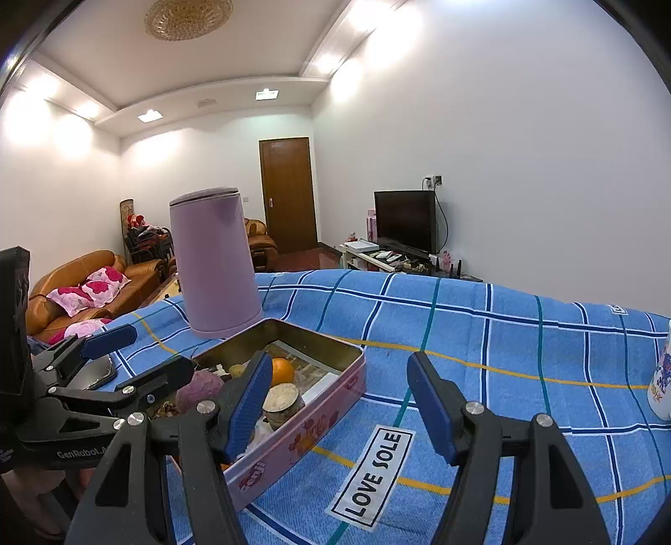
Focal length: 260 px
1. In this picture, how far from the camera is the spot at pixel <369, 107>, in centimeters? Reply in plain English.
The camera is separated from the spot at pixel <369, 107> by 218.8 centimeters.
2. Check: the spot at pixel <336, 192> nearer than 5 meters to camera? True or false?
True
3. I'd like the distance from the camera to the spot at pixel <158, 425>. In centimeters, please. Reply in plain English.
Relative to the camera, the spot at pixel <158, 425> sits at a depth of 6.6 centimeters.
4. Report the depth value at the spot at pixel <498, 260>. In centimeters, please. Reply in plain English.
The camera is separated from the spot at pixel <498, 260> by 129.9 centimeters.
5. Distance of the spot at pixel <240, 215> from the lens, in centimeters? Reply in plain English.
The range from the camera to the spot at pixel <240, 215> is 36.8 centimeters.
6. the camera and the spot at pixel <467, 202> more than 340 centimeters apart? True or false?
False
